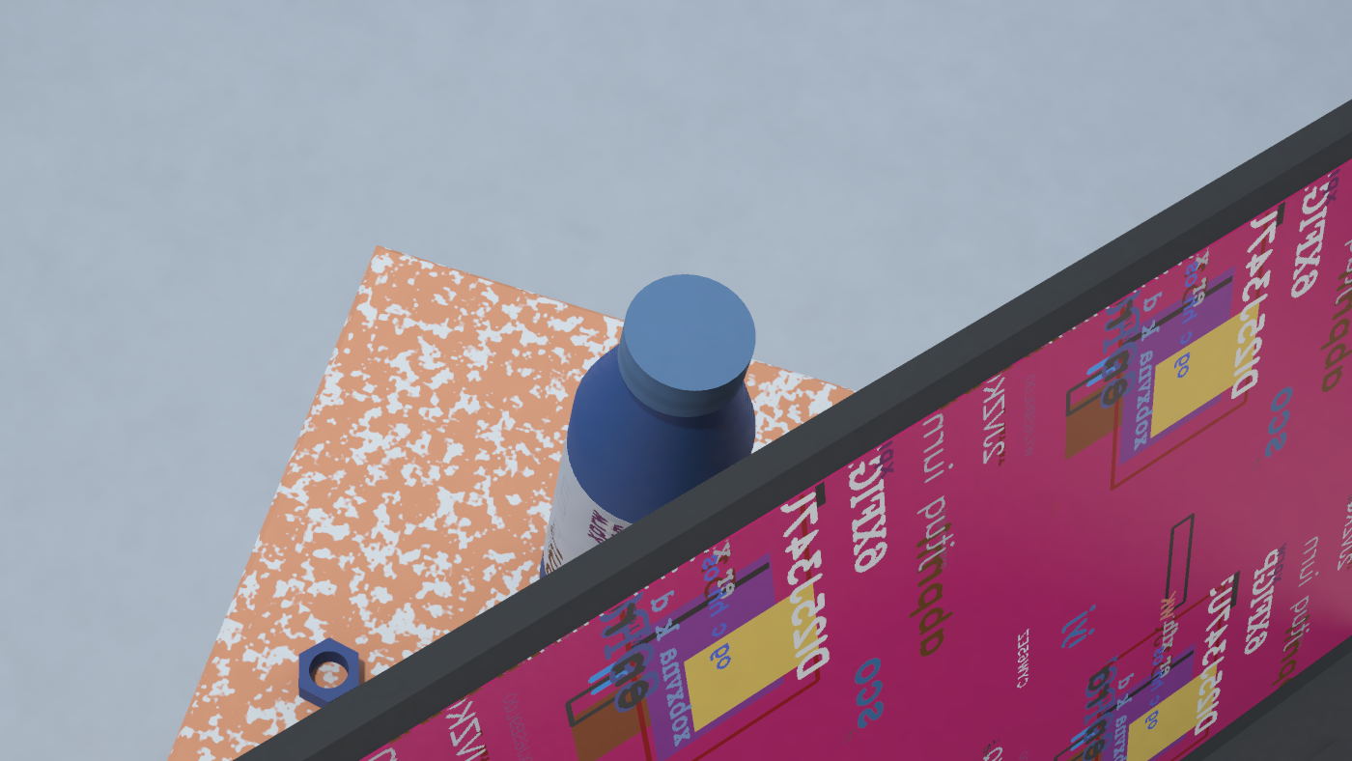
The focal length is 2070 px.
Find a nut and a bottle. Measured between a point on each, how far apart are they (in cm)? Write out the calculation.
Nut: pixel (322, 656), depth ≈ 56.4 cm
Bottle: pixel (654, 413), depth ≈ 47.5 cm
Gap in the image plane ≈ 11.3 cm
Depth gap = 56.4 - 47.5 = 8.9 cm
Distance = sqrt(gap in the image plane^2 + depth gap^2) = sqrt(11.3^2 + 8.9^2) = 14.4 cm
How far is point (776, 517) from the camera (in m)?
0.398
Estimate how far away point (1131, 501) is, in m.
0.476
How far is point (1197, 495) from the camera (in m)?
0.494
